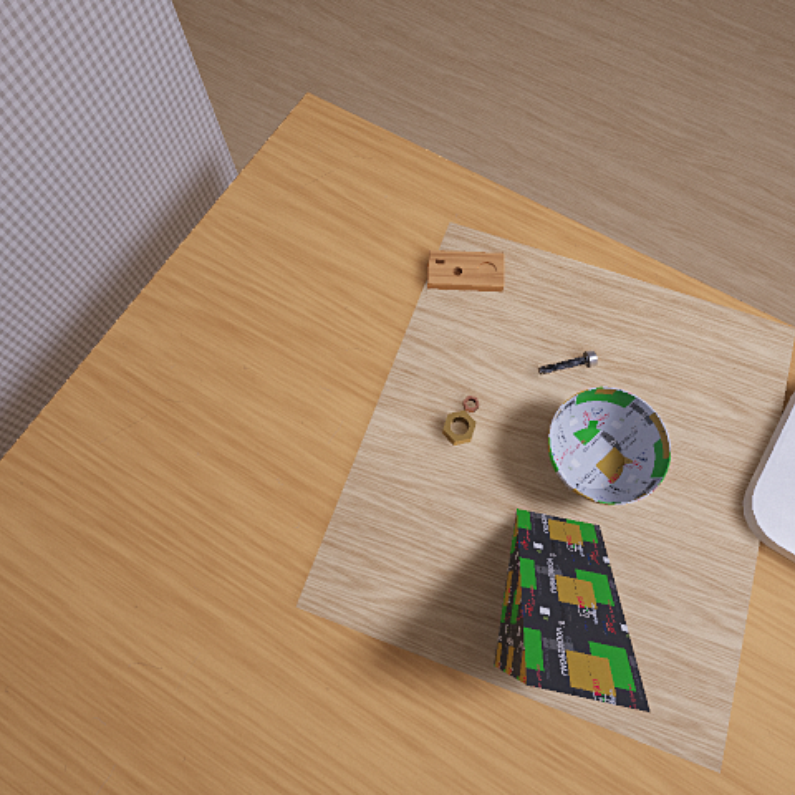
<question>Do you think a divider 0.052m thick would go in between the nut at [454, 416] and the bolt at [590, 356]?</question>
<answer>Yes.</answer>
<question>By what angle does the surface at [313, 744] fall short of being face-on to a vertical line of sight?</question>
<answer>~0°.</answer>
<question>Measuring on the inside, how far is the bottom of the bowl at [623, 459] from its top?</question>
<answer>~0.046m.</answer>
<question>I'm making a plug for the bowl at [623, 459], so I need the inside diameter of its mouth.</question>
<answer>~0.093m.</answer>
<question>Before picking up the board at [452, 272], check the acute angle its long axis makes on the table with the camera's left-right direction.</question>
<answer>~3°.</answer>
